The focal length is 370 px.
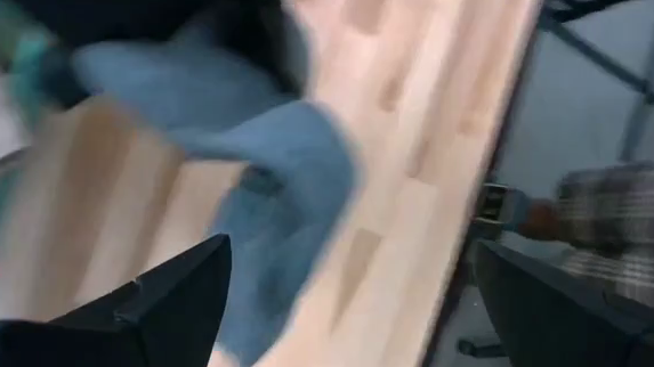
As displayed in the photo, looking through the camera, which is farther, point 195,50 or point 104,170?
point 104,170

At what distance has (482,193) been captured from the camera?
1.405ft

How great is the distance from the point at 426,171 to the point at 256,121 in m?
0.299

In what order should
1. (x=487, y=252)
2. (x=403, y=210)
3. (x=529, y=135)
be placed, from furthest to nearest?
1. (x=529, y=135)
2. (x=403, y=210)
3. (x=487, y=252)

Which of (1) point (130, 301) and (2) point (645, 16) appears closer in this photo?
(1) point (130, 301)

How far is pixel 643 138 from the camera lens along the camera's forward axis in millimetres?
1731

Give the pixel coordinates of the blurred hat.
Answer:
(291, 186)

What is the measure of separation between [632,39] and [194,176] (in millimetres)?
2139

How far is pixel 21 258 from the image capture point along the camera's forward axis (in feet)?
0.970

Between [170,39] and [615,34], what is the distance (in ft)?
6.873

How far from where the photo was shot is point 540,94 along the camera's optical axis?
1490 millimetres

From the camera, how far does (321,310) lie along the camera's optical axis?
385 millimetres

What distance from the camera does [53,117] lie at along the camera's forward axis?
0.982 ft

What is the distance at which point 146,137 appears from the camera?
1.060 ft

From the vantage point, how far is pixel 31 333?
40 millimetres

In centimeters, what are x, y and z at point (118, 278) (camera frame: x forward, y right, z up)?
(32.0, -18.1, -8.3)

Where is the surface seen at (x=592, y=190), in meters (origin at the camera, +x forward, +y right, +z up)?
(0.836, 0.615, -0.017)

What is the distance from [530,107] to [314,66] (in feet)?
4.573
